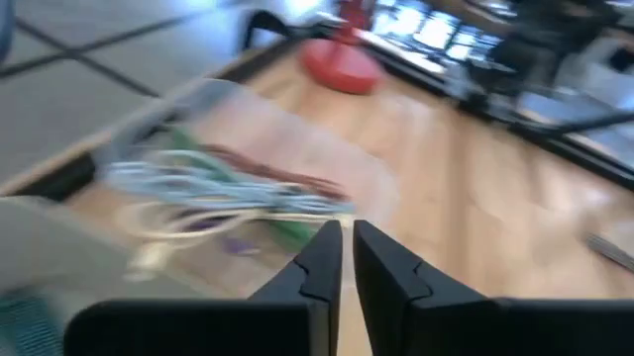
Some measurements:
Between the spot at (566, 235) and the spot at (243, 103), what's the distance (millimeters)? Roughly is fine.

481 millimeters

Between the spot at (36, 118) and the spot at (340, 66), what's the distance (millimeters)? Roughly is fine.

1467 millimeters

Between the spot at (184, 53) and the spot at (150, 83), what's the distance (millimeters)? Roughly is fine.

438 millimeters

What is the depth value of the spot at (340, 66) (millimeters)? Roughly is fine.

538 millimeters

